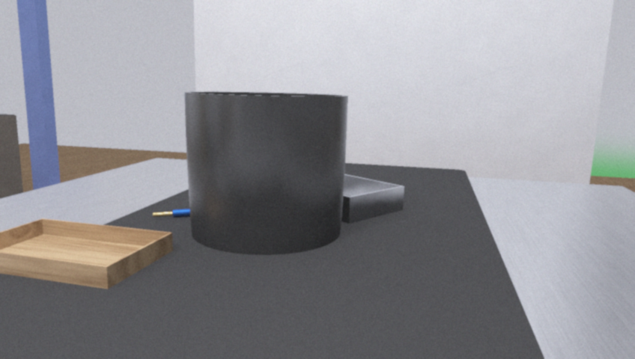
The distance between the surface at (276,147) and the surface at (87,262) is 15cm.
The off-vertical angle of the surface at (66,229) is 0°.
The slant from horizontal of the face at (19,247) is 1°.
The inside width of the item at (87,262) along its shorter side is 7cm.
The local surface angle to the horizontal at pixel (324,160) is 89°.
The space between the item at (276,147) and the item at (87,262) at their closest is 2cm.
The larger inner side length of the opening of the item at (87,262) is 11cm.
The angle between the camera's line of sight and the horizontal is 11°.
